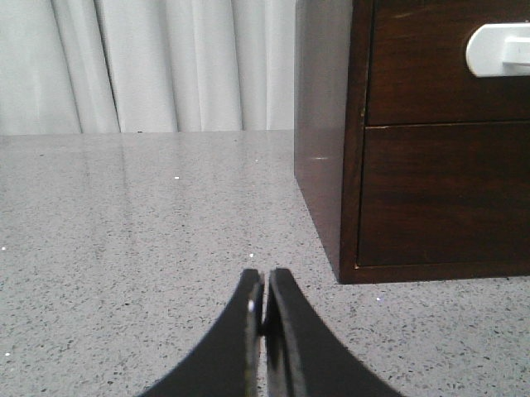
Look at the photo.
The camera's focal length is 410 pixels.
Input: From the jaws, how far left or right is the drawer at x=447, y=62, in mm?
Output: 112 mm right
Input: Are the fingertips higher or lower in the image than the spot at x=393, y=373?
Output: higher
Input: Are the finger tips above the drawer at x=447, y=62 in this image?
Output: no
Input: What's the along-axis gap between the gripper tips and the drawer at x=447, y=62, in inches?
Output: 6 in
